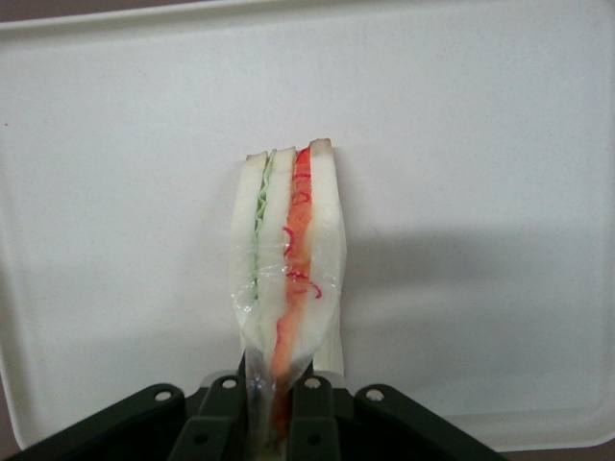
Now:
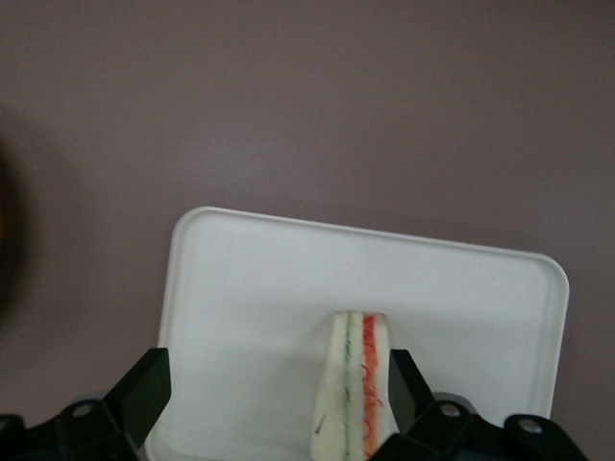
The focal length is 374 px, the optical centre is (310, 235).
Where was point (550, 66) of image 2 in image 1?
out of view
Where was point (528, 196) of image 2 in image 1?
out of view
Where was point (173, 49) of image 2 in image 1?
out of view
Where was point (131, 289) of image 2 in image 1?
out of view
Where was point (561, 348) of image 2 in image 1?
out of view
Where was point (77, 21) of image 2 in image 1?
out of view
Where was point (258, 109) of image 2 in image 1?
out of view
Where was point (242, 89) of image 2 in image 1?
out of view
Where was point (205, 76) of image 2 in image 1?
out of view
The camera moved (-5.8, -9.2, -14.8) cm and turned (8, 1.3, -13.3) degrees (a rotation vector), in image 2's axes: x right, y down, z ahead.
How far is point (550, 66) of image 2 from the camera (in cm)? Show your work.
Same point in image 1: out of view, so can't triangulate
Depth by eye ≈ 35.9 cm
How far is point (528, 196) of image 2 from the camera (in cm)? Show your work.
Same point in image 1: out of view, so can't triangulate
Depth by eye ≈ 36.0 cm
